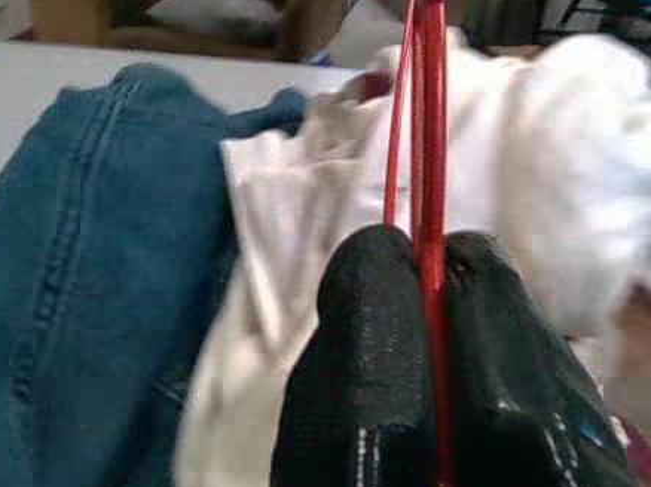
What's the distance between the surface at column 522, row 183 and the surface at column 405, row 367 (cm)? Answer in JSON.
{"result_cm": 18.1}
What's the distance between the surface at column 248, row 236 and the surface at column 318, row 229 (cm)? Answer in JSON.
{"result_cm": 2.6}
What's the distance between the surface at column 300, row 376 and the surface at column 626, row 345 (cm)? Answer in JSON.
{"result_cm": 19.7}
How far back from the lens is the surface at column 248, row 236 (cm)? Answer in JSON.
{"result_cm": 22.9}
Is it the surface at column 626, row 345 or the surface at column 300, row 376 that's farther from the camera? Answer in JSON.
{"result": "surface at column 626, row 345"}
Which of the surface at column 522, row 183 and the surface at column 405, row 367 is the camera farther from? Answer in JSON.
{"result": "surface at column 522, row 183"}
